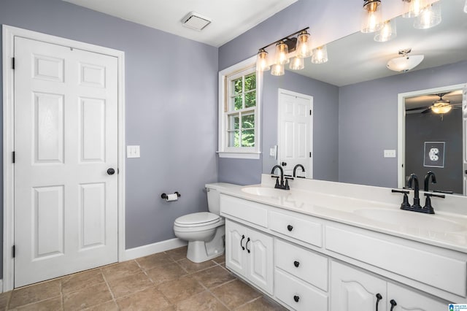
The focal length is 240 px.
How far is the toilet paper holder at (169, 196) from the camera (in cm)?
272.1
